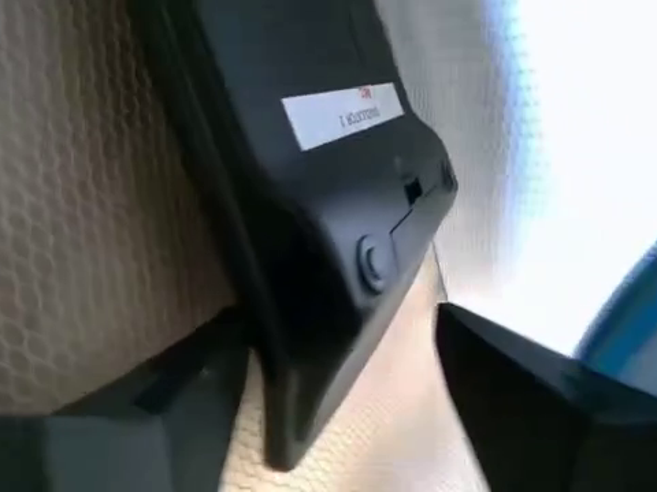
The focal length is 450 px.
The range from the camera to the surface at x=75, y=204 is 8.3 centimeters.
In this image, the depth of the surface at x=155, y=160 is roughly 9.9 centimeters.
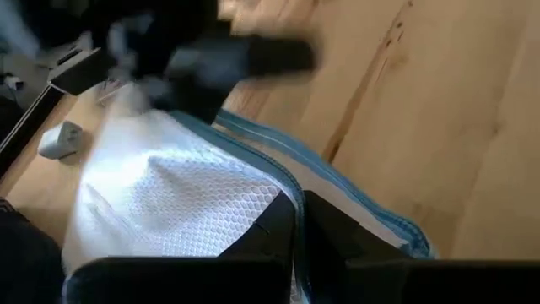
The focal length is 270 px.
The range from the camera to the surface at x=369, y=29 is 25.8 centimeters.
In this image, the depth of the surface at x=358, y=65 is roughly 24.4 centimeters.
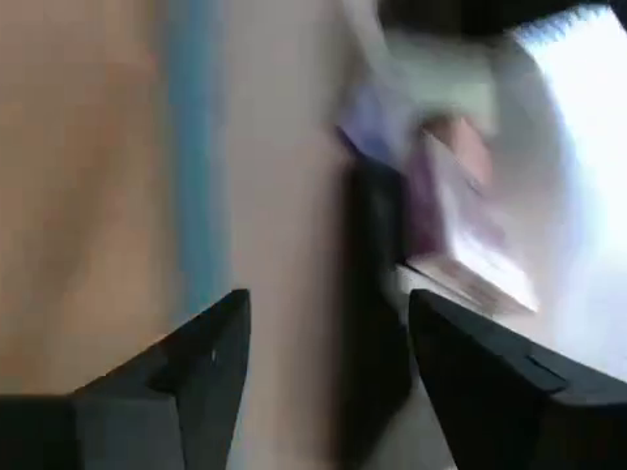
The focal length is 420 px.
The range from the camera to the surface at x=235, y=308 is 8.9 centimeters.
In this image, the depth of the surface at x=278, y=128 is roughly 17.3 centimeters.
